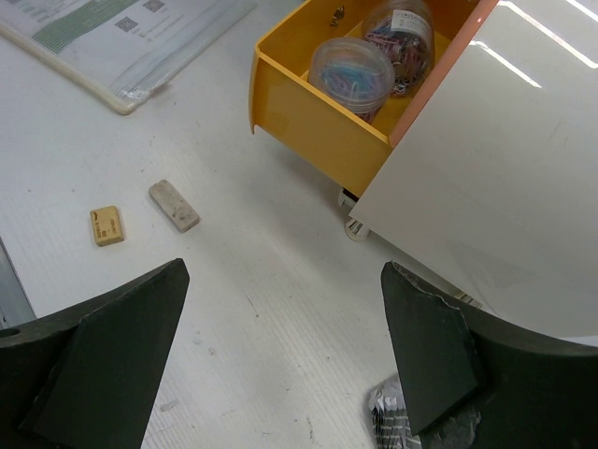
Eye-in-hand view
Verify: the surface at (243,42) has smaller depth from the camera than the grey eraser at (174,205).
No

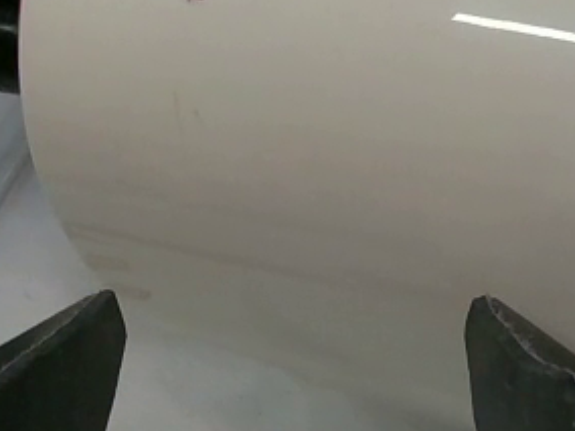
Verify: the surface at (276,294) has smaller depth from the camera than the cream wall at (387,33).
No

